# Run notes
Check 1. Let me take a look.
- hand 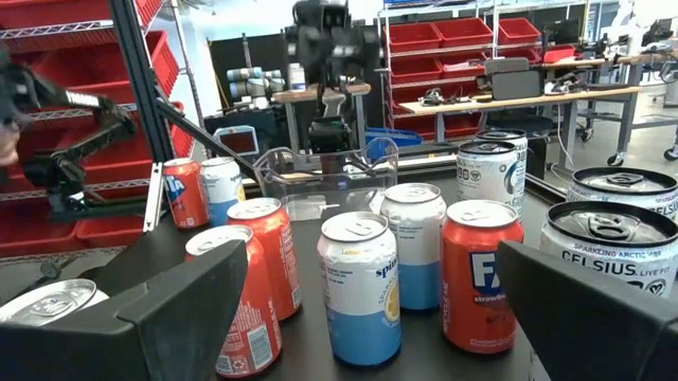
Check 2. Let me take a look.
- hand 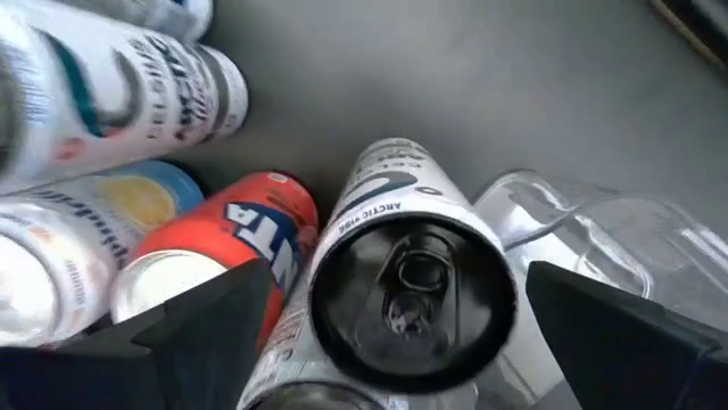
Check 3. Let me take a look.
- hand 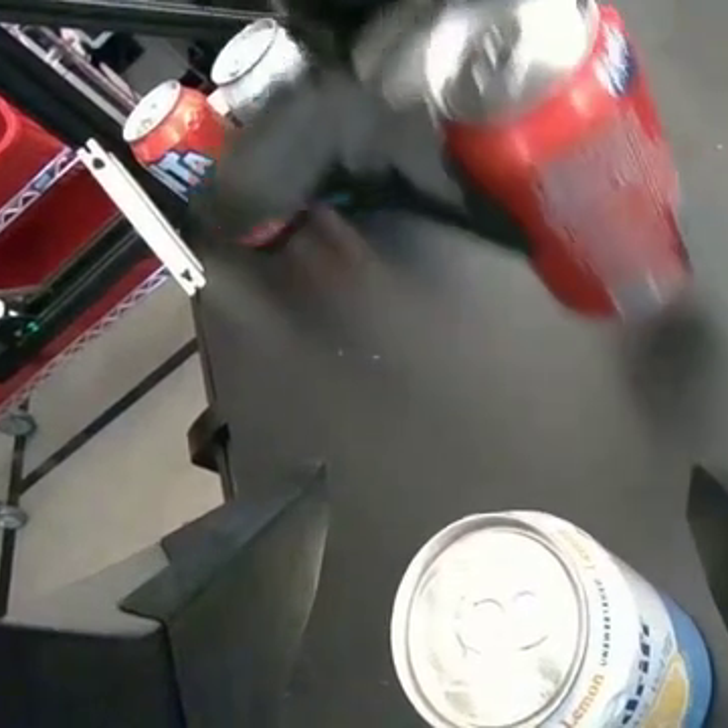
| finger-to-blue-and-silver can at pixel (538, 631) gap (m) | 0.071 |
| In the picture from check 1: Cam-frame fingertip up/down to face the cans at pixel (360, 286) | down |
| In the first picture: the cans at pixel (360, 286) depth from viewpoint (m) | 0.262 |
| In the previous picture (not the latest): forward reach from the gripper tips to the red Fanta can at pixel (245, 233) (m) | 0.048 |
